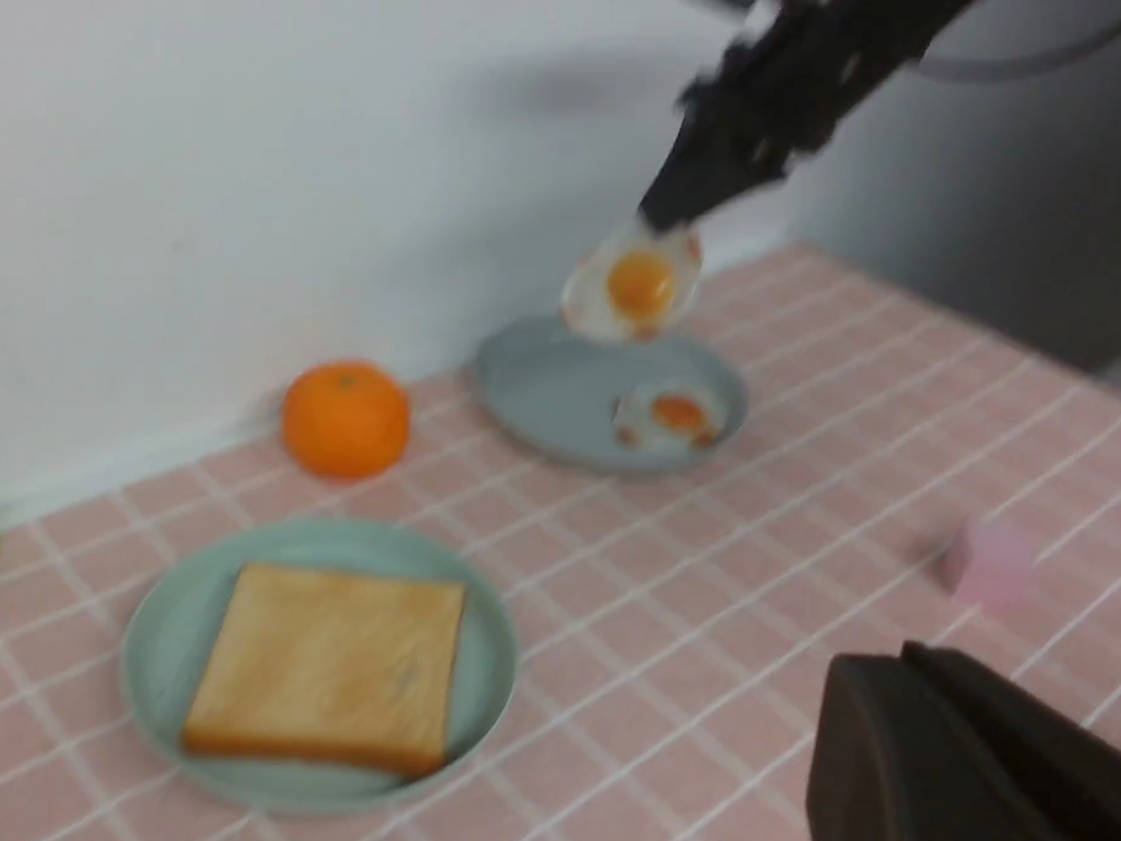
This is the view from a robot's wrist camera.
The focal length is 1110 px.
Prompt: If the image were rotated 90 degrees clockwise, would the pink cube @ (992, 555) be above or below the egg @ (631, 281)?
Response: Below

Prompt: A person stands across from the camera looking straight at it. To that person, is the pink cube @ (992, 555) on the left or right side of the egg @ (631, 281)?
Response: Left

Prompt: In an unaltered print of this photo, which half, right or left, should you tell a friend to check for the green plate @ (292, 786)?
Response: Left

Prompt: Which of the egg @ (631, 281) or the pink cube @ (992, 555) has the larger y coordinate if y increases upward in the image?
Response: The egg

